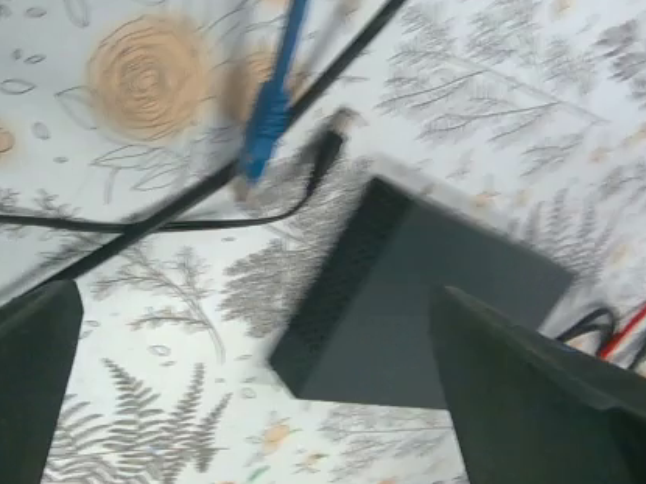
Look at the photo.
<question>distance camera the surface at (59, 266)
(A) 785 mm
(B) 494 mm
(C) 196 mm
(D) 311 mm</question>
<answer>C</answer>
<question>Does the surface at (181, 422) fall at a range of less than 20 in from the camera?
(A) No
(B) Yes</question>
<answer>B</answer>
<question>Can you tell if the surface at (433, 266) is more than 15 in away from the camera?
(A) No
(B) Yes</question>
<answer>A</answer>
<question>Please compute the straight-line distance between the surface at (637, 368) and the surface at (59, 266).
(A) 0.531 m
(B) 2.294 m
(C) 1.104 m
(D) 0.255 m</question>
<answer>A</answer>
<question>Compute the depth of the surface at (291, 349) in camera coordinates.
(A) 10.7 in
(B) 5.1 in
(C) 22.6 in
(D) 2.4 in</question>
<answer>A</answer>
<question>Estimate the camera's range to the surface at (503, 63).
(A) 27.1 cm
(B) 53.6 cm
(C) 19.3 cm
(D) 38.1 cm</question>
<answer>A</answer>
